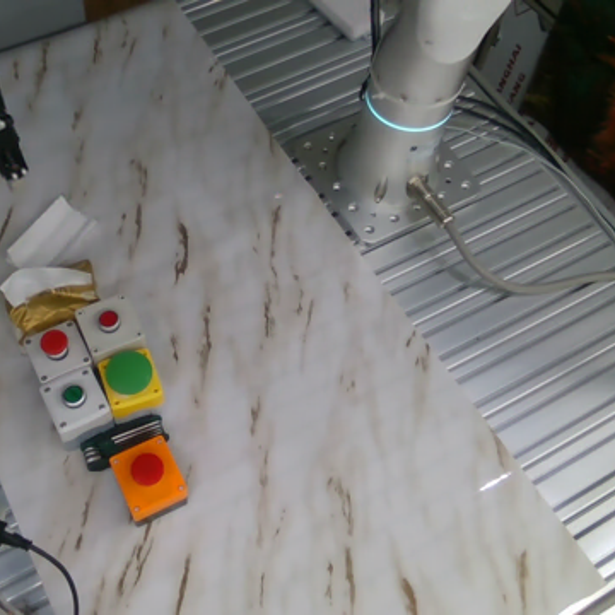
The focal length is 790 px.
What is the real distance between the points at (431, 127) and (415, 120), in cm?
3.3
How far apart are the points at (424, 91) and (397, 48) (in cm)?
6.9
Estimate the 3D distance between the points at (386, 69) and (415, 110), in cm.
7.0
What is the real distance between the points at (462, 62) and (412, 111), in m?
0.092
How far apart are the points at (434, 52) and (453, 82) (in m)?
0.077
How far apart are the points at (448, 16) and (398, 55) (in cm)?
10.1
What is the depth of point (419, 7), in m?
0.911
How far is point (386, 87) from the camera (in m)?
1.050
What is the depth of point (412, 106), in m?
1.052
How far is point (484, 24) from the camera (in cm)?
94.1
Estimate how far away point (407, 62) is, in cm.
99.7
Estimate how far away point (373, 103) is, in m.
1.094
